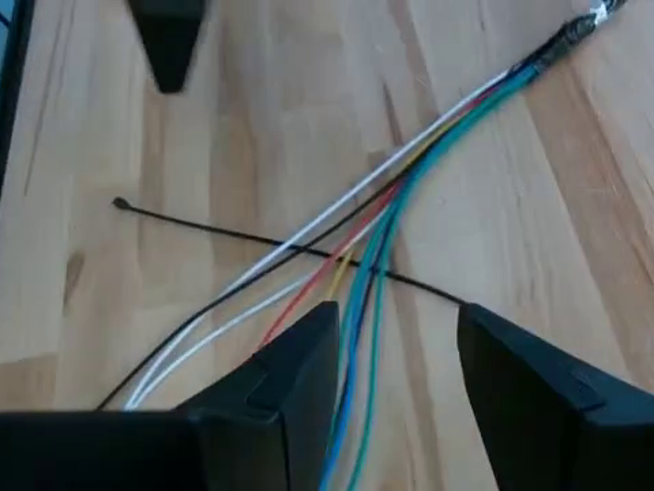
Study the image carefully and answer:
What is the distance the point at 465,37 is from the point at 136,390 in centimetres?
25.3

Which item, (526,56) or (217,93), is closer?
(526,56)

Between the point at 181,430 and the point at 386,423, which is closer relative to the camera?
the point at 181,430

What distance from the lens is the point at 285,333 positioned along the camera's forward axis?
0.086 m

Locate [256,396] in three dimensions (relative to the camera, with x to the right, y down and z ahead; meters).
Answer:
(-0.010, 0.021, 0.062)

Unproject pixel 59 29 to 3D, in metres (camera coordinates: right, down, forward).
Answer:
(-0.198, -0.161, 0.344)

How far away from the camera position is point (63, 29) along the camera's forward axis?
0.342 meters

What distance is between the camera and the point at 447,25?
0.251 metres

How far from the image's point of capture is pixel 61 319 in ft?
0.795

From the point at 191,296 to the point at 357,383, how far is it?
0.095 metres

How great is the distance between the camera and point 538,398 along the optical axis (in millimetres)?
67

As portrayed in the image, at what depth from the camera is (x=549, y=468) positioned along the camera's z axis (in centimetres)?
6.4

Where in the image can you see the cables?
(382,233)

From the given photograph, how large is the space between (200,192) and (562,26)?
0.218m

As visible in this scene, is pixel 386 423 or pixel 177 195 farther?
pixel 177 195

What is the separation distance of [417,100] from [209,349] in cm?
16.7

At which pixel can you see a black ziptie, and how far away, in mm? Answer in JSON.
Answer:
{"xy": [252, 235], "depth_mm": 232}

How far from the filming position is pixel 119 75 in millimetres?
307

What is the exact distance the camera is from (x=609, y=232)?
0.611ft
